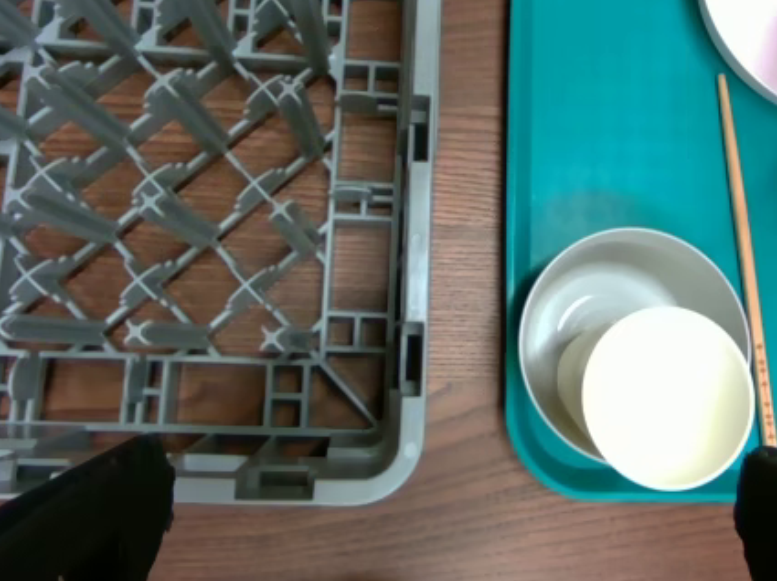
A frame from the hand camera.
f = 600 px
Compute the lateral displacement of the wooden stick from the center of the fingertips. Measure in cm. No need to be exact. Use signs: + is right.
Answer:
18
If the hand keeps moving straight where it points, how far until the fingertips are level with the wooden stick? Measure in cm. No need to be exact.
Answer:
20
